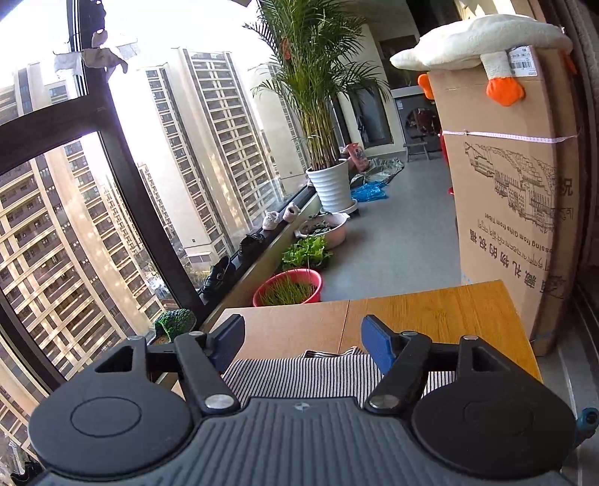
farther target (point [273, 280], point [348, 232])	point [348, 232]
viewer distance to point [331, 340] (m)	0.40
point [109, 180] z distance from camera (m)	0.87
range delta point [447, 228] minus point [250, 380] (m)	1.24
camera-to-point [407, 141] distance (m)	3.35
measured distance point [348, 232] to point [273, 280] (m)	0.77
